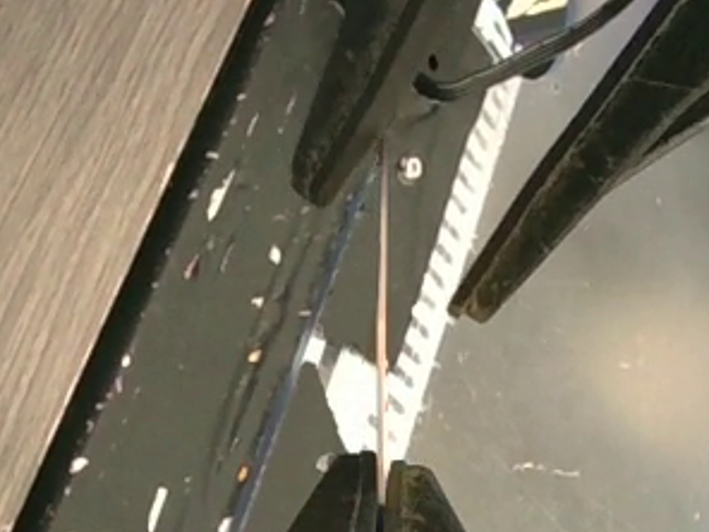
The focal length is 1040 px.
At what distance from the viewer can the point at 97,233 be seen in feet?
0.921

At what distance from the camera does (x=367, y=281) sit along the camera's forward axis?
36.3 centimetres

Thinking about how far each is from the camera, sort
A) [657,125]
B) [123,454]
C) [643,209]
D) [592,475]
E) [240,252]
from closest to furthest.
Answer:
1. [657,125]
2. [123,454]
3. [240,252]
4. [592,475]
5. [643,209]

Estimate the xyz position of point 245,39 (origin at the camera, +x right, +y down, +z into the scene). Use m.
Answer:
(-0.034, -0.071, 0.335)

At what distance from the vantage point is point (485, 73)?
0.370 m

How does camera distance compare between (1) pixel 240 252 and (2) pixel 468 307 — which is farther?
(1) pixel 240 252

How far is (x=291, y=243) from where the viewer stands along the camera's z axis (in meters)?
0.340

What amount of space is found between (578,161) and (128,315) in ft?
0.617

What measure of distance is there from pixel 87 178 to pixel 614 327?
12.34 inches

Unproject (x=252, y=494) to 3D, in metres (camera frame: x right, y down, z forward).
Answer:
(-0.031, 0.070, 0.312)

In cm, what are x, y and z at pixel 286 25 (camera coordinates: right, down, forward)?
(-2.2, -7.7, 34.2)

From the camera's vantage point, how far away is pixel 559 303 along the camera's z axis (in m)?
0.471

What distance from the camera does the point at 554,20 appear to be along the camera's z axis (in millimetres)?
484

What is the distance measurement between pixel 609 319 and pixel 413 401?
16.9 cm

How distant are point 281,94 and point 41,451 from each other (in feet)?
0.457

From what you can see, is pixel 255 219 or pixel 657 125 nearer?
pixel 657 125

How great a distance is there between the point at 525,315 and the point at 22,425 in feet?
0.810

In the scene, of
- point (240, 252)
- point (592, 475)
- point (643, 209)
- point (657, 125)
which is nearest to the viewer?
point (657, 125)

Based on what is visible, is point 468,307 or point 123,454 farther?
point 123,454

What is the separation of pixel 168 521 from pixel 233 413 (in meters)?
0.039

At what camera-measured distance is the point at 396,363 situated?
37.0 cm

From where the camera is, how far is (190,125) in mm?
309

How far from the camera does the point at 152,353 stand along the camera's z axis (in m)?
0.292
